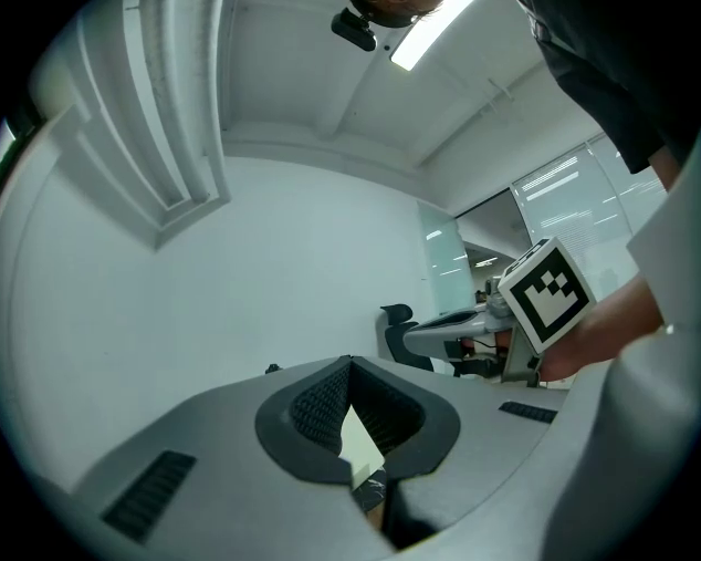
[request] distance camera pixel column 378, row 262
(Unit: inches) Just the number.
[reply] 61.4
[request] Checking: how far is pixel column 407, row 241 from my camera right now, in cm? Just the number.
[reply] 180.7
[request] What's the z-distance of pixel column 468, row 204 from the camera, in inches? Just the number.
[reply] 80.8
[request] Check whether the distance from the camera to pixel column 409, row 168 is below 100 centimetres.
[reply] No.
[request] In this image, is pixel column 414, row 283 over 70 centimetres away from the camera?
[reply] Yes.
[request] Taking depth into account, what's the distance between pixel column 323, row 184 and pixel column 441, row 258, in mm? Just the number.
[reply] 1679
